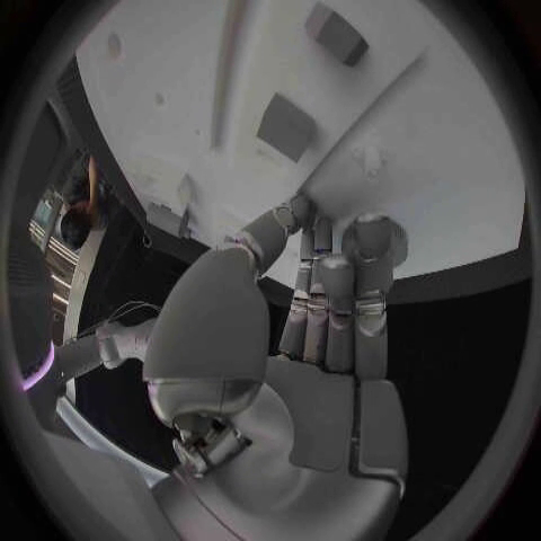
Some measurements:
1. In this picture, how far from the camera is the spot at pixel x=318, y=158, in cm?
8 cm.
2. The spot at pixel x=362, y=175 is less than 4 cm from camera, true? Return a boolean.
False
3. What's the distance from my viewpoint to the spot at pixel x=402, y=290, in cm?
18 cm.
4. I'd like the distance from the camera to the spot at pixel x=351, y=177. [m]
0.09 m.
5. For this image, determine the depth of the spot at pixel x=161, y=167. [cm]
12 cm.
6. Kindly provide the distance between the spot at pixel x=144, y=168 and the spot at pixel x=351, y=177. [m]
0.19 m.
